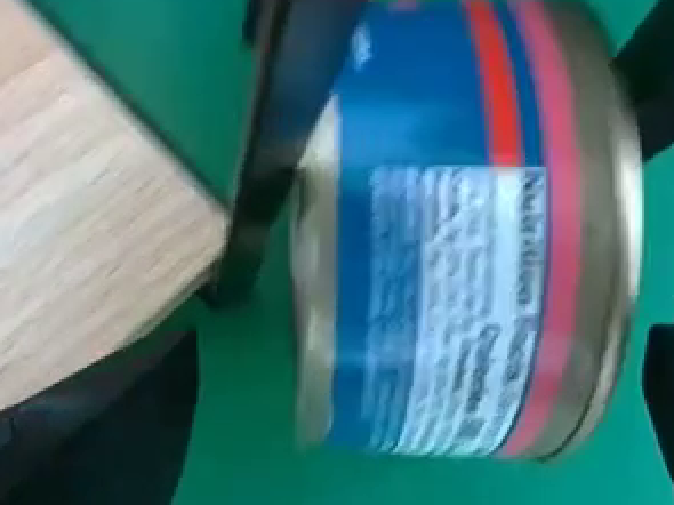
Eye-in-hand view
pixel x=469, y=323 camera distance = 0.100 meters.
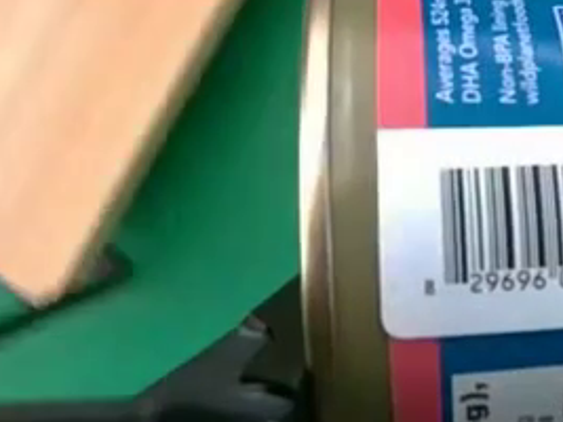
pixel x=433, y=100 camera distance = 0.067 meters.
